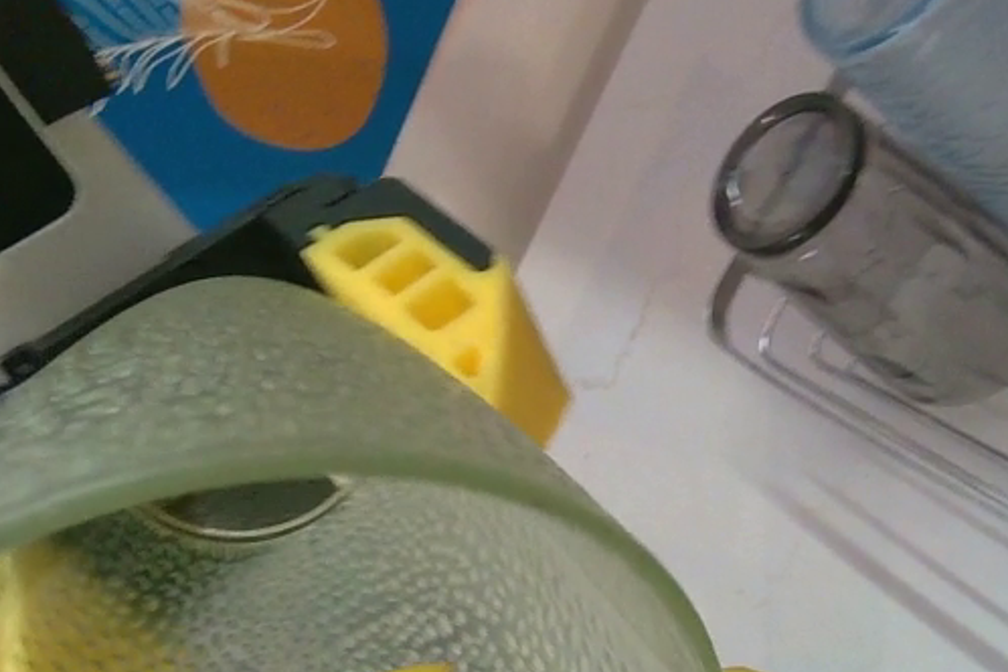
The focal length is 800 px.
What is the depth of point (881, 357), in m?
0.322
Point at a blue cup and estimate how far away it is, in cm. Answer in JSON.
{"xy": [980, 55], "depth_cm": 26.1}
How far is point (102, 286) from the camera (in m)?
0.165
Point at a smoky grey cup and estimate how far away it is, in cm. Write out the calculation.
Position in the image: (879, 258)
Opposite edges: (825, 326), (942, 178)
Span in pixels = √((942 − 825)² + (326 − 178)²) = 189 px
Real span ≈ 6.6 cm
Distance from the camera = focal length × real span ÷ span in pixels = 800 × 6.6 ÷ 189 = 27.9 cm
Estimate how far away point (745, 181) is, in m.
0.285
